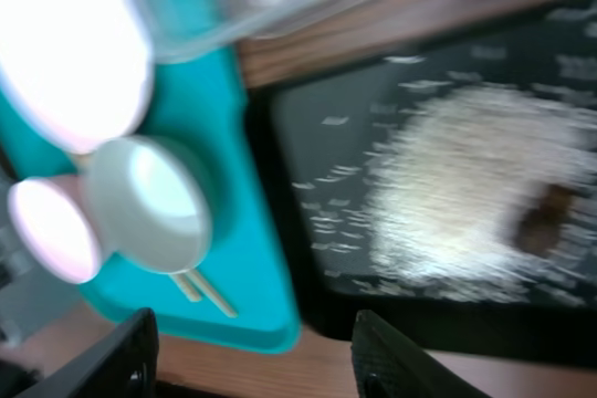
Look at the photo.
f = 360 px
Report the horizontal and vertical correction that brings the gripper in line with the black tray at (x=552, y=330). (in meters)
right by 0.179, down by 0.090
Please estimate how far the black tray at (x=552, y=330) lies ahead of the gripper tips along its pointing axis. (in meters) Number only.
0.091
